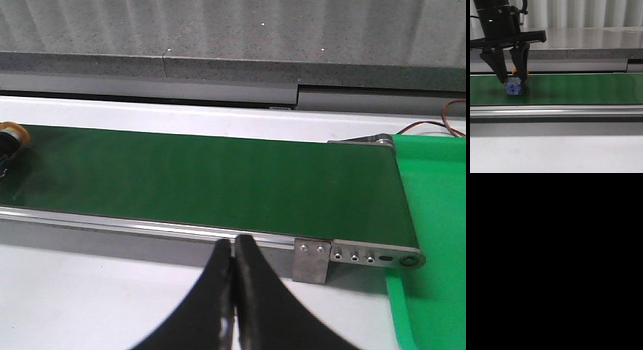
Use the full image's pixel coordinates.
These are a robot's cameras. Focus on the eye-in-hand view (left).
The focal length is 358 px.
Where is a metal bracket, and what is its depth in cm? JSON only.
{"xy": [313, 261], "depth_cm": 35.5}
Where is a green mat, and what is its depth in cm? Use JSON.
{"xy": [437, 219], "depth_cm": 43.5}
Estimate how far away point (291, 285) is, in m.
0.383
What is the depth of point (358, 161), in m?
0.417
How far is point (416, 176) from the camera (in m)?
0.494
